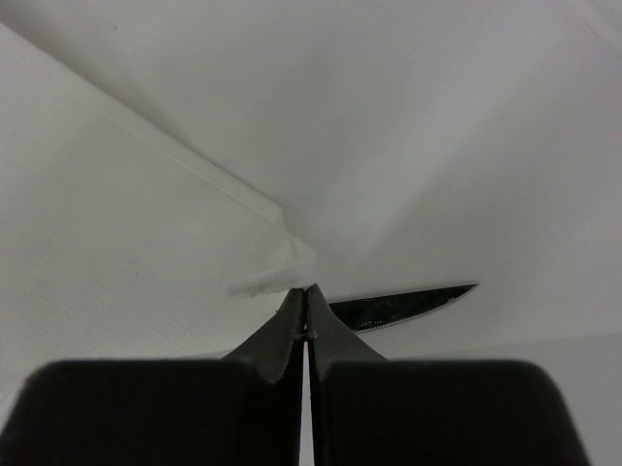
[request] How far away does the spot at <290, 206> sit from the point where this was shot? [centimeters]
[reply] 19.0 cm
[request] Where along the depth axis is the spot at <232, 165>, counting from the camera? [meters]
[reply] 0.189 m
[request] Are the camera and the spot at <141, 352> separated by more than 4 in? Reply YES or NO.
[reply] YES
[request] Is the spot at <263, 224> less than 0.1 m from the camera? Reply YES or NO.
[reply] NO
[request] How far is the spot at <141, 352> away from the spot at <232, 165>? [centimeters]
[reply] 10.6 cm
